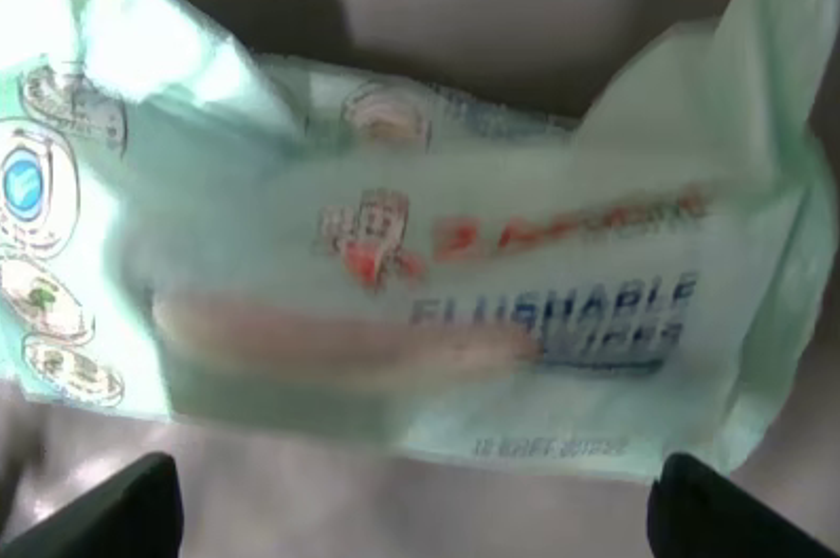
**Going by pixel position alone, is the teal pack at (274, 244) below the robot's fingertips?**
No

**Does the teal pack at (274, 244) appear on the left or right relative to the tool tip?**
Left!

